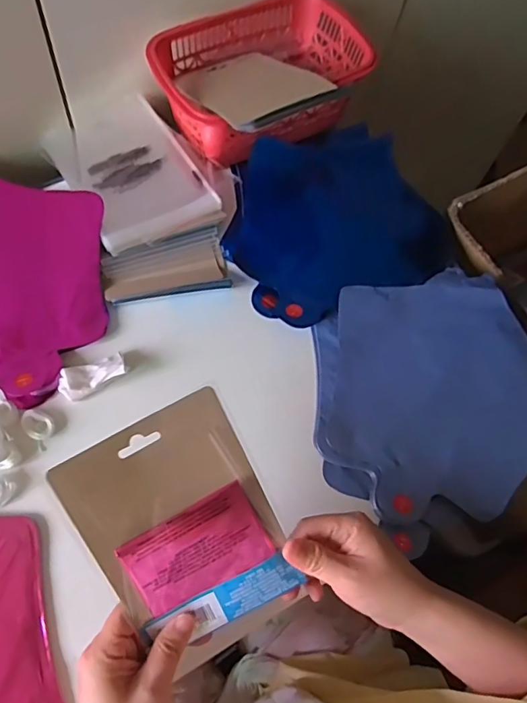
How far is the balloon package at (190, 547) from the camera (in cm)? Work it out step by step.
Opposite edges: (125, 429), (239, 640)
Physical span ≈ 15.4 cm
Apparent span = √((239 − 125)² + (640 − 429)²) = 240 px
Focal length ≈ 510 px
Distance = focal length × physical span / apparent span = 510 × 15.4 / 240 = 32.7 cm
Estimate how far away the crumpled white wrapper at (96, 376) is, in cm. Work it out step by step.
Opposite edges: (57, 388), (126, 368)
Physical span ≈ 6.3 cm
Apparent span = √((126 − 57)² + (388 − 368)²) = 72 px
Distance = focal length × physical span / apparent span = 510 × 6.3 / 72 = 44.6 cm
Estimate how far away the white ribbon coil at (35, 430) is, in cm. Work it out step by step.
Opposite edges: (24, 411), (50, 439)
Physical span ≈ 3.2 cm
Apparent span = √((50 − 24)² + (439 − 411)²) = 38 px
Distance = focal length × physical span / apparent span = 510 × 3.2 / 38 = 42.9 cm
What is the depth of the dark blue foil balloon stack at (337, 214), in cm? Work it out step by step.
Opposite edges: (222, 239), (450, 239)
Physical span ≈ 24.1 cm
Apparent span = 450 − 222 = 228 px
Distance = focal length × physical span / apparent span = 510 × 24.1 / 228 = 53.9 cm
